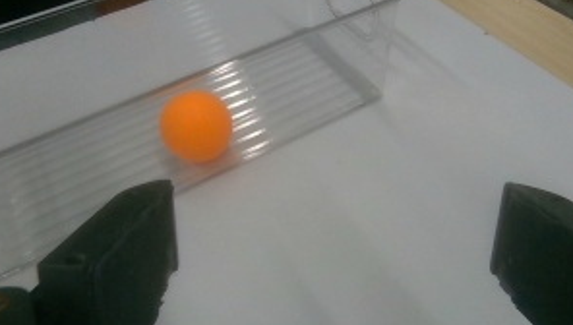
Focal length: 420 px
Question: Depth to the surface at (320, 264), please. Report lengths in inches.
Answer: Around 8.3 in

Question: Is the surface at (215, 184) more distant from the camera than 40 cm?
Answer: No

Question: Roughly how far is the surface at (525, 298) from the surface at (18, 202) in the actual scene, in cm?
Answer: Around 25.7 cm

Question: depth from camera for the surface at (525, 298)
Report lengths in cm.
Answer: Around 8.6 cm

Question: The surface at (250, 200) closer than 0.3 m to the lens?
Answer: Yes

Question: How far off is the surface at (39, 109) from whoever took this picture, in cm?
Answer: Around 26.3 cm

